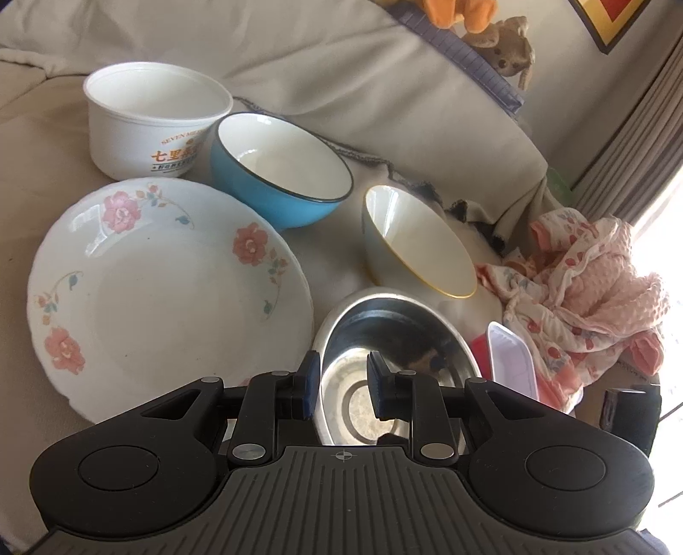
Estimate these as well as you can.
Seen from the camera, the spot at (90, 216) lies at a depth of 16.1 cm.
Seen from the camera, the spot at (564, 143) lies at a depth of 91.7 cm.
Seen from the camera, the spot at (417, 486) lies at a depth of 5.0 cm.
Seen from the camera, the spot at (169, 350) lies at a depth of 17.7 cm.
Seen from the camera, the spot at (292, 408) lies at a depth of 9.2 cm.
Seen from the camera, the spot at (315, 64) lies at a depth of 44.6 cm.
